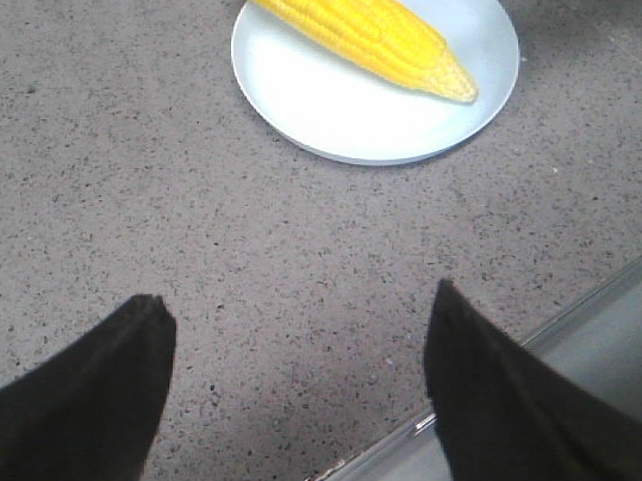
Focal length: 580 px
<question>What's the distance between the spot at <549, 60> and the spot at <104, 158> (centimeters)?</question>
<answer>29.6 centimeters</answer>
<question>nearer the camera? the spot at <461, 330> or the spot at <549, 60></question>
<answer>The spot at <461, 330> is nearer.</answer>
<question>Looking at this photo, what's the depth of the spot at <491, 237> (centimeters)?</question>
<answer>I'd say 33.1 centimeters.</answer>
